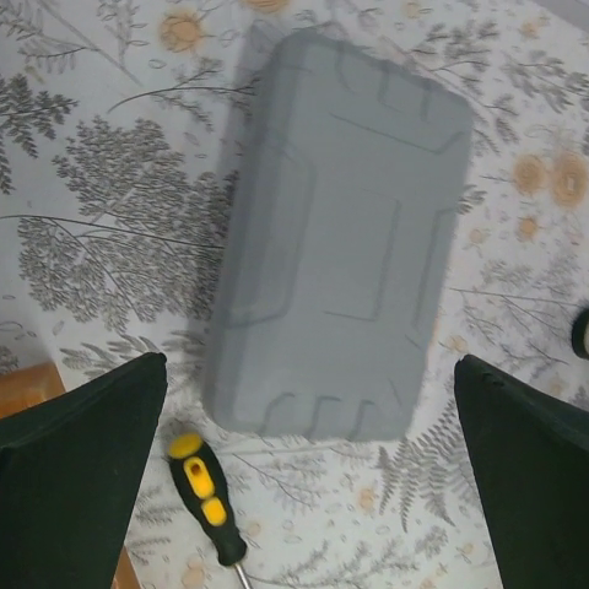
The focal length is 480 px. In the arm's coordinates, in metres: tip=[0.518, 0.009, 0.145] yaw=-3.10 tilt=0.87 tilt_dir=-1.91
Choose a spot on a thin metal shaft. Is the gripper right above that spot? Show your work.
Thin metal shaft: at (238, 567)
Going straight down, the gripper lands at: (238, 327)
Gap right in the image ≈ 0.012 m
Gap up in the image ≈ -0.155 m
Image right, in the arm's axes = (cos(yaw), sin(yaw)) = (cos(-3.10), sin(-3.10)) = (-0.999, -0.042)
Image up, in the arm's axes = (-sin(yaw), cos(yaw)) = (0.042, -0.999)
Move = gap right × image right + gap up × image up = 0.012 × (-0.999, -0.042) + (-0.155) × (0.042, -0.999) = (-0.018, 0.154) m
Target = tip + move = (0.518, 0.009) + (-0.018, 0.154) = (0.500, 0.163) m
Distance to move = √((-0.018)² + 0.154²) = 0.155 m
Lined up (within 0.02 m)? 0.155 ≥ 0.02, so no
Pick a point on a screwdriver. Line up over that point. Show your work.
Screwdriver: at (200, 481)
Going straight down, the gripper lands at: (238, 327)
Gap right in the image ≈ -0.014 m
Gap up in the image ≈ -0.082 m
Image right, in the arm's axes = (cos(yaw), sin(yaw)) = (cos(-3.10), sin(-3.10)) = (-0.999, -0.042)
Image up, in the arm's axes = (-sin(yaw), cos(yaw)) = (0.042, -0.999)
Move = gap right × image right + gap up × image up = -0.014 × (-0.999, -0.042) + (-0.082) × (0.042, -0.999) = (0.011, 0.083) m
Target = tip + move = (0.518, 0.009) + (0.011, 0.083) = (0.529, 0.092) m
Distance to move = √(0.011² + 0.083²) = 0.084 m
Lined up before the move (within 0.02 m)? 0.084 ≥ 0.02, so no
